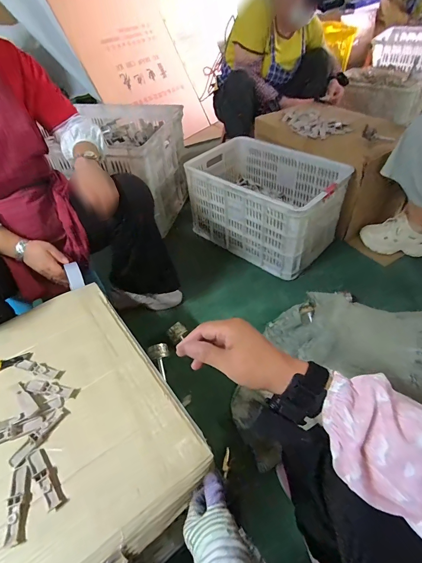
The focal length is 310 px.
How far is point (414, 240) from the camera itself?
1.157m

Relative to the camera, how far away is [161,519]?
1.449 feet

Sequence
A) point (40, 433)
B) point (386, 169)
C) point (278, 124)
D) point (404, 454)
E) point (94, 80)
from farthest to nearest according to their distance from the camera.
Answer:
1. point (94, 80)
2. point (278, 124)
3. point (386, 169)
4. point (40, 433)
5. point (404, 454)

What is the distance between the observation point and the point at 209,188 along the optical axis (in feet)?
3.736

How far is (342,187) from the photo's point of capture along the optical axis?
1.067m

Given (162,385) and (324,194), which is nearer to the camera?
(162,385)

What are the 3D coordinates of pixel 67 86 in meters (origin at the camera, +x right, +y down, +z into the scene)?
(-0.861, -1.166, 1.869)

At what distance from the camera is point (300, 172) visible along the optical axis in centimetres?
123.3

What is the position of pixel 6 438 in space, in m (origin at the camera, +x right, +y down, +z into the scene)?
(-0.336, 0.258, 0.513)

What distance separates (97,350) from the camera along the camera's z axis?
63.9 centimetres

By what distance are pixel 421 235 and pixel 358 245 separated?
0.214 meters

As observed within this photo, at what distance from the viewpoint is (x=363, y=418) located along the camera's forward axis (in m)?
0.279

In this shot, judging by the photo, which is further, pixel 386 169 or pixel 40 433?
pixel 386 169

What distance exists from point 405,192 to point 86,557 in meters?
1.252

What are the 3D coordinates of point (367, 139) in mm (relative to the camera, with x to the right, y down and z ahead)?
(544, -495, 1084)

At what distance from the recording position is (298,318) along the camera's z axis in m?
1.006

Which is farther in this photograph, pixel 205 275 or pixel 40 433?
pixel 205 275

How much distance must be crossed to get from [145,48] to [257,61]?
86.6 centimetres

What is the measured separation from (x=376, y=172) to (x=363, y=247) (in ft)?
0.934

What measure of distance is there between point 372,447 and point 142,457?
353mm

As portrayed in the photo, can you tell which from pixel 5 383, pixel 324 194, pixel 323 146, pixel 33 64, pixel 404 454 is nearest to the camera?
pixel 404 454

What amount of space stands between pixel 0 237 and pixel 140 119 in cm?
88.9

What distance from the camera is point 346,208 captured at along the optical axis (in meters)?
1.178
